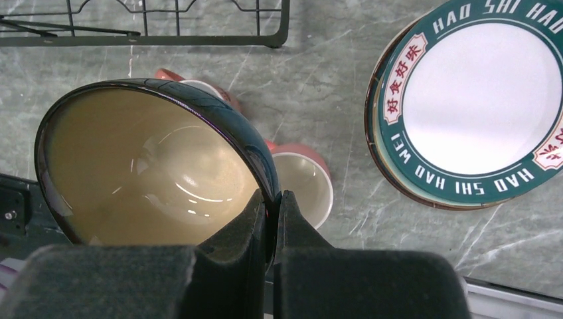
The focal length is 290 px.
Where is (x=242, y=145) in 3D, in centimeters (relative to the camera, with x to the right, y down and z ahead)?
(-1.7, -0.5, 11.2)

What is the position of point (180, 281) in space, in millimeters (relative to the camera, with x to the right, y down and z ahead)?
(-12, 14, 32)

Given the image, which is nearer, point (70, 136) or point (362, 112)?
point (70, 136)

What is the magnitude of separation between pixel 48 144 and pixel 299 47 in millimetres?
262

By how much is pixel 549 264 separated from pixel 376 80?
0.32 m

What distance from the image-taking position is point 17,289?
0.101 feet

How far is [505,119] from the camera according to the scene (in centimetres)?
28.7

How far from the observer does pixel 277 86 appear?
0.34 m

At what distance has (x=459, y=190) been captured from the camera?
296mm

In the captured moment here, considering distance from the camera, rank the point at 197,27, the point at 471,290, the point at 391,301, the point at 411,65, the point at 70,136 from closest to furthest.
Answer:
the point at 391,301 → the point at 70,136 → the point at 411,65 → the point at 197,27 → the point at 471,290

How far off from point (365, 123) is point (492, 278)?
272 millimetres

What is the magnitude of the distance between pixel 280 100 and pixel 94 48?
241mm

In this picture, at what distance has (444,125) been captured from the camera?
0.29 metres

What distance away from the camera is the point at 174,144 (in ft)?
0.58

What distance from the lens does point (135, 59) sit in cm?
35.2

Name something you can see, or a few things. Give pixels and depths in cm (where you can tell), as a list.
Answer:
- black wire dish rack [199, 33]
- small bowl [146, 166]: 17.7 cm

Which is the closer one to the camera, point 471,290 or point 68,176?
point 68,176

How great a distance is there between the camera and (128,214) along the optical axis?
0.17 meters
